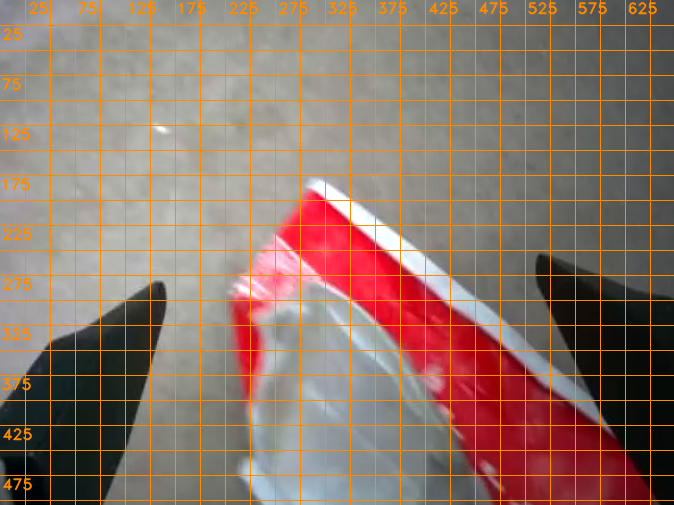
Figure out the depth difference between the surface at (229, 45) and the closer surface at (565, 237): 6.4 cm
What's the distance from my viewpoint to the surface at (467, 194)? 23.6 cm
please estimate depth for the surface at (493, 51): 27.2 cm
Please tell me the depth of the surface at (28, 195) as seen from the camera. 25.2 cm
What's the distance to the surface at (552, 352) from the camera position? 20.3 cm
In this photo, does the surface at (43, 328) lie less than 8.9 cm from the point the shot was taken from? no
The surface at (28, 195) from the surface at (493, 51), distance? 27.1 cm
